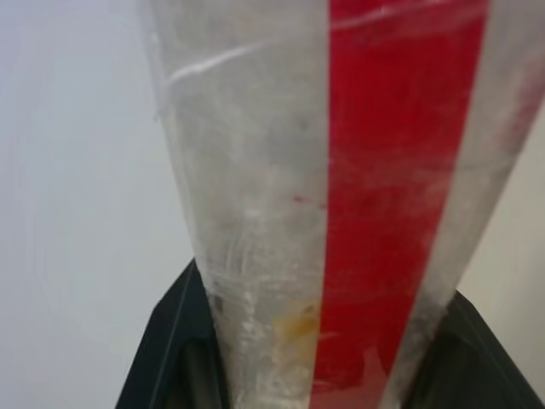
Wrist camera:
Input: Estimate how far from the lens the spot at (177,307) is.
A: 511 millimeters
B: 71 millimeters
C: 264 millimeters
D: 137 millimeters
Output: B: 71 millimeters
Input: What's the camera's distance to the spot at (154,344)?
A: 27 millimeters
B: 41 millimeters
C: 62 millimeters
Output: C: 62 millimeters
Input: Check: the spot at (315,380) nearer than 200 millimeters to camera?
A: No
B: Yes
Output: B: Yes
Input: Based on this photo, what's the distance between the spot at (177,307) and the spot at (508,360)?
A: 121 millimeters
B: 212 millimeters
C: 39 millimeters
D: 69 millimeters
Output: D: 69 millimeters
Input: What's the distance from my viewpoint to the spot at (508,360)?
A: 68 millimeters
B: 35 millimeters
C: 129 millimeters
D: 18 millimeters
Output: A: 68 millimeters
